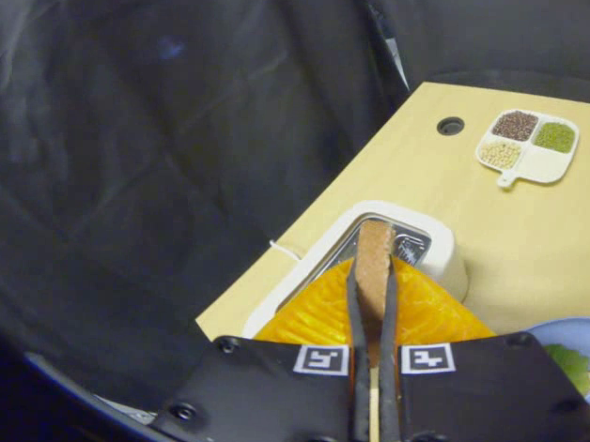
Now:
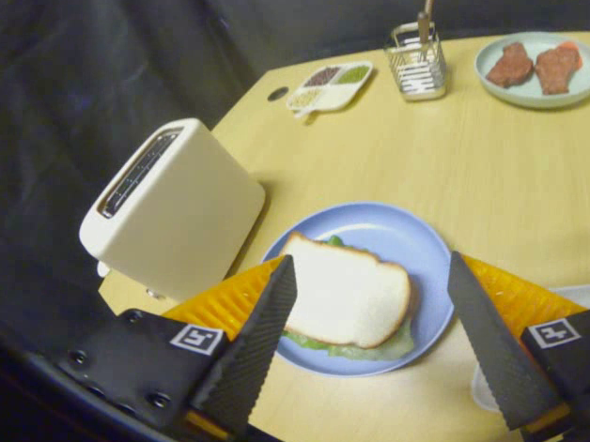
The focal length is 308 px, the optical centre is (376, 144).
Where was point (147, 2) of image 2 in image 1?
out of view
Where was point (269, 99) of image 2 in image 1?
[439, 129]
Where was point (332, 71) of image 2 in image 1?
[527, 121]
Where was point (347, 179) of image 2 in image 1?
[564, 285]
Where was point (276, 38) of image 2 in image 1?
[442, 47]
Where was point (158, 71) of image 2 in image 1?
[293, 64]
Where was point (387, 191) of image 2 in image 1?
out of view
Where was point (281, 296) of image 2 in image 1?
on the gripper
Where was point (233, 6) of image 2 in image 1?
out of view
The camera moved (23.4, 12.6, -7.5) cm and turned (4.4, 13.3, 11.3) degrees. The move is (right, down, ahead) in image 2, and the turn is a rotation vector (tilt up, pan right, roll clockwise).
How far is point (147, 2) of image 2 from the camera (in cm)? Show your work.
Same point in image 1: out of view, so can't triangulate
Depth ≈ 58.0 cm
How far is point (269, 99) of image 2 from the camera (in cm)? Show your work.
Same point in image 1: (439, 129)
Lens distortion: too large to triangulate
Depth ≈ 69.5 cm
